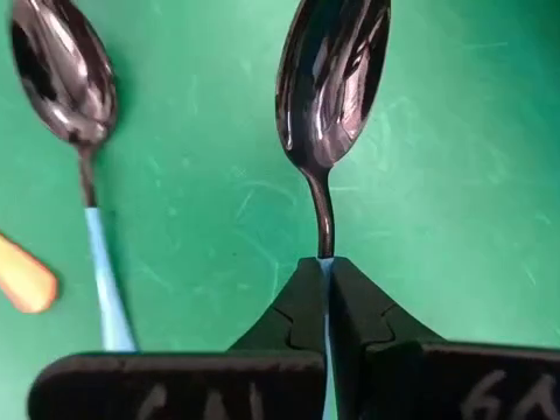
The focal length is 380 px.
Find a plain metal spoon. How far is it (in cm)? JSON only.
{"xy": [337, 36], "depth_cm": 9.8}
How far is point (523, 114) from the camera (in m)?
0.179
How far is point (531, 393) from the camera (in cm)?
3.5
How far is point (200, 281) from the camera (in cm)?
18.6
